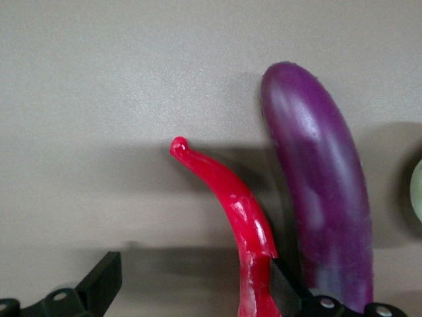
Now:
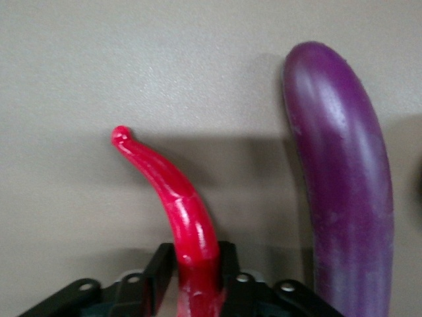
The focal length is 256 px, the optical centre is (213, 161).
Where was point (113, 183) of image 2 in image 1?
[111, 197]
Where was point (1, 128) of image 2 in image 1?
[8, 151]
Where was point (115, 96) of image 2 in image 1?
[109, 118]
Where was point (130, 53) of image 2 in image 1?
[122, 78]
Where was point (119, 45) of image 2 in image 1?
[112, 71]
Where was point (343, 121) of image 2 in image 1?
[314, 133]
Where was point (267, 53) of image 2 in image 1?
[247, 73]
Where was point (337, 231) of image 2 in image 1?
[317, 235]
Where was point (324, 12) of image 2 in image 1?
[298, 32]
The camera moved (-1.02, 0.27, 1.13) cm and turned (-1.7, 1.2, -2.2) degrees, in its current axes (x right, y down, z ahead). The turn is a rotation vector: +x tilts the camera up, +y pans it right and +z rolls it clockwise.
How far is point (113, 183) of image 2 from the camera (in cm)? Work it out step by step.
Match in image 1: (111, 197)
Lens distortion: small
With the camera's turn undone = (111, 197) rotated by (1.7, -1.2, 2.2) degrees = (104, 186)
Disparity in x = 104 - 113 = -9 px, too small to triangulate
Depth by eye: about 14.6 cm
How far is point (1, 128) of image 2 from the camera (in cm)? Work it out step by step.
Match in image 1: (8, 151)
Lens distortion: small
With the camera's turn undone = (8, 151) rotated by (1.7, -1.2, 2.2) degrees = (-1, 135)
Disparity in y = 135 - 128 = 7 px, too small to triangulate
Depth by eye: about 13.8 cm
